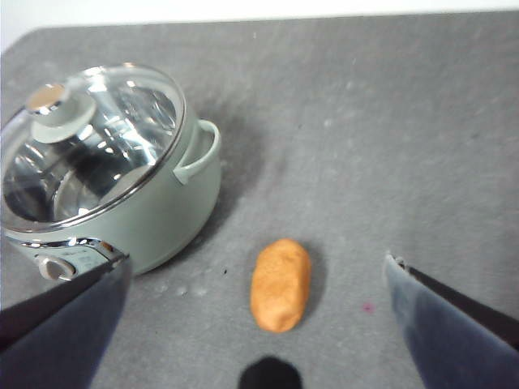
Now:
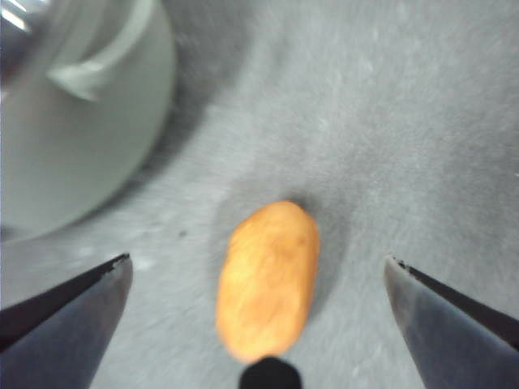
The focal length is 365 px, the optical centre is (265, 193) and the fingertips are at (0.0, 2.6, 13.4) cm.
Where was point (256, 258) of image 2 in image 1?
[272, 262]
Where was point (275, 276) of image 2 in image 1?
[283, 270]
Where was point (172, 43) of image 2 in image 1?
[220, 164]
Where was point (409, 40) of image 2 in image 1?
[355, 157]
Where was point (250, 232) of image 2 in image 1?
[268, 251]
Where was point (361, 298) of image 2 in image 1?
[339, 299]
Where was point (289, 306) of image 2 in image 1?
[292, 286]
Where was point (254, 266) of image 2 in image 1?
[271, 266]
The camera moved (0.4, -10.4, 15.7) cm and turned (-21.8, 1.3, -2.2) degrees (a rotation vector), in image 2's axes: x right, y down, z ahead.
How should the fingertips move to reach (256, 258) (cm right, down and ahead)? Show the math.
In image 1: (272, 262)
Lens distortion: small
Corrected for the turn = (272, 262) rotated by (21.8, -1.3, 2.2) degrees = (264, 122)
Disparity in y = 122 − 258 = -136 px
Pixels from centre = 122 − 193 = -71 px
Depth = (focal length × move down − pixels from centre × move ahead) ÷ disparity = (365 × (-10.4) − (-71) × 15.7) ÷ (-136) = (-3796 − (-1114.7)) ÷ (-136) = -2681.3 ÷ (-136) = 19.7 cm
Right of the camera = (x − centre x) × depth ÷ focal length = (256 − 265) × 19.7 ÷ 365 = -0.5 cm
Down from the camera = (y − centre y) × depth ÷ focal length = (258 − 193) × 19.7 ÷ 365 = 3.5 cm
Offset = (right, down, depth) − fingertips = (-0.5, 3.5, 19.7) − (0.0, 2.6, 13.4) = (-0.5, 0.9, 6.3) cm
Between the fingers? no
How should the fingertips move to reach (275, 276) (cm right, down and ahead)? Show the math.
In image 1: (283, 270)
Lens distortion: small
Corrected for the turn = (283, 270) rotated by (21.8, -1.3, 2.2) degrees = (274, 130)
Disparity in y = 130 − 276 = -146 px
Pixels from centre = 130 − 193 = -63 px
Depth = (focal length × move down − pixels from centre × move ahead) ÷ disparity = (365 × (-10.4) − (-63) × 15.7) ÷ (-146) = (-3796 − (-989.1)) ÷ (-146) = -2806.9 ÷ (-146) = 19.2 cm
Right of the camera = (x − centre x) × depth ÷ focal length = (275 − 265) × 19.2 ÷ 365 = 0.5 cm
Down from the camera = (y − centre y) × depth ÷ focal length = (276 − 193) × 19.2 ÷ 365 = 4.4 cm
Offset = (right, down, depth) − fingertips = (0.5, 4.4, 19.2) − (0.0, 2.6, 13.4) = (0.5, 1.8, 5.8) cm
Between the fingers? no
